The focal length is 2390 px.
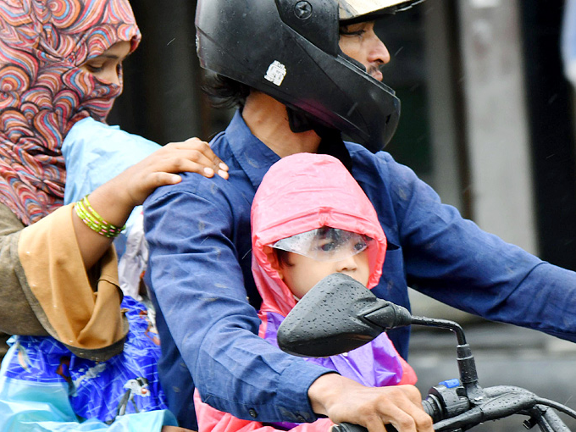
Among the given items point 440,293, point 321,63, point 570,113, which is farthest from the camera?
point 570,113

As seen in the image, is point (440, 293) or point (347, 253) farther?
point (440, 293)

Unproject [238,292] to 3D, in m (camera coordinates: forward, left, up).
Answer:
(4.17, 0.09, -0.13)

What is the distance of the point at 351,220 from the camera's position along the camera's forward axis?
160 inches

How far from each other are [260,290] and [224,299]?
0.29 m

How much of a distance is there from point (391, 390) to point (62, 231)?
5.06 feet

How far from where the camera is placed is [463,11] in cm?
1506

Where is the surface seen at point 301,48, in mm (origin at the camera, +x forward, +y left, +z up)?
(4536, -25, 316)

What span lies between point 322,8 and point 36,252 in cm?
91

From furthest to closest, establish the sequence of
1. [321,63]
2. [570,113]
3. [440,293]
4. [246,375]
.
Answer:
1. [570,113]
2. [440,293]
3. [321,63]
4. [246,375]

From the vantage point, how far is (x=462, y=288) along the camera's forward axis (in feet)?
17.2

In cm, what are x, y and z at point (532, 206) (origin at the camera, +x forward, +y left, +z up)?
(1532, -157, 6)

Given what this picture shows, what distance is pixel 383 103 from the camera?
4729 mm

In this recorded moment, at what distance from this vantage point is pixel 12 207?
5525 mm

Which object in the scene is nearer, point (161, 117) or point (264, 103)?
point (264, 103)

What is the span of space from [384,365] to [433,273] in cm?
79

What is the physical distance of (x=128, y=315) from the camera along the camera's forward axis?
216 inches

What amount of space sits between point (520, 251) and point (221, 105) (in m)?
0.72

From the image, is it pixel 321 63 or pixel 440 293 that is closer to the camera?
pixel 321 63

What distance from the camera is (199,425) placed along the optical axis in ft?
14.1

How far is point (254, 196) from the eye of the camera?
15.2 ft

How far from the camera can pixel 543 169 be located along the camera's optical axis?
50.9 feet

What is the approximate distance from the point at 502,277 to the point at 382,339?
2.03 ft
